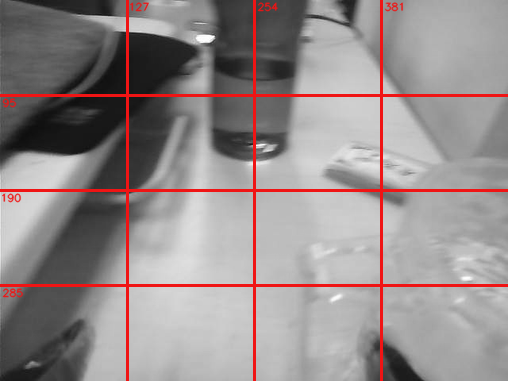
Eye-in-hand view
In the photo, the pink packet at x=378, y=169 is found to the right of the gripper.
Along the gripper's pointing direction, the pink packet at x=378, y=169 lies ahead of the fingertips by 18.5 cm.
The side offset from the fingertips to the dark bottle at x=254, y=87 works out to 0.3 cm right.
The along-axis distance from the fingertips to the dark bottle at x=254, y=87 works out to 20.2 cm.
